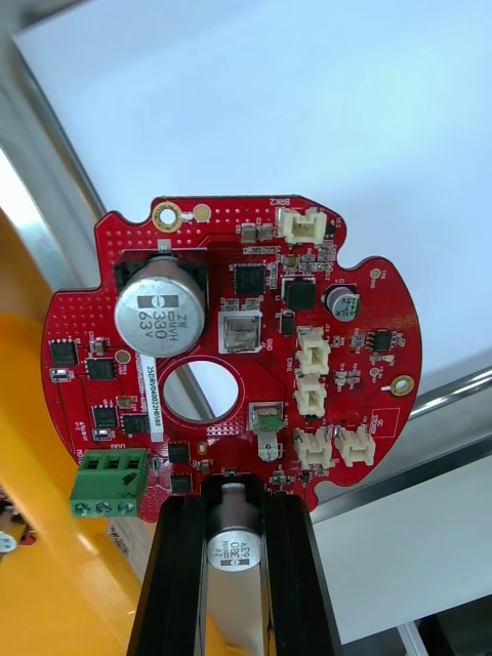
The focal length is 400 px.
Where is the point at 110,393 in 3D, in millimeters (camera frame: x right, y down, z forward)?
(-33, 20, 105)

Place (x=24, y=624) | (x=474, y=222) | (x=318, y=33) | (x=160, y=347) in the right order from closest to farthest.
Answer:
(x=160, y=347)
(x=318, y=33)
(x=474, y=222)
(x=24, y=624)

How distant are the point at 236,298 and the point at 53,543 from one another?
0.115 metres

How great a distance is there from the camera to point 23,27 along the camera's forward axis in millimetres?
143

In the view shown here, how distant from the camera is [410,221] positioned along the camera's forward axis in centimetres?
17.7

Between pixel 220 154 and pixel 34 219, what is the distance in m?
0.076

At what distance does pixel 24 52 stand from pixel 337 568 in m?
0.306

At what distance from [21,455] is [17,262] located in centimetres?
8.3

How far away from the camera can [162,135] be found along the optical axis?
0.160 meters

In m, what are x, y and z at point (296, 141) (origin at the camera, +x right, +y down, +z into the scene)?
(0.025, -0.072, 0.164)

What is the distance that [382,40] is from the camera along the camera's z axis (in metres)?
0.154

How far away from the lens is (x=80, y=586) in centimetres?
14.8

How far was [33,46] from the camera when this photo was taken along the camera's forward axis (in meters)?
0.147

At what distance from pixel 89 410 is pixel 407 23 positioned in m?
0.179

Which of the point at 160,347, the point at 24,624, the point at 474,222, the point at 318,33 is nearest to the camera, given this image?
the point at 160,347

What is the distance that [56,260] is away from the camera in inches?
5.88

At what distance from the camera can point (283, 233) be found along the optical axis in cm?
8.9

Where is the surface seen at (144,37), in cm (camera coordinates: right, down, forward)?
(-3.5, -10.5, 14.9)

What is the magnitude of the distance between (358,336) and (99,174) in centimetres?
12.4

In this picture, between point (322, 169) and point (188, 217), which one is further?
point (322, 169)

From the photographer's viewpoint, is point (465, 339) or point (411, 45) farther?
point (465, 339)

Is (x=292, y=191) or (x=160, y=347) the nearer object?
(x=160, y=347)

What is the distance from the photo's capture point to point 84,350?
100 mm
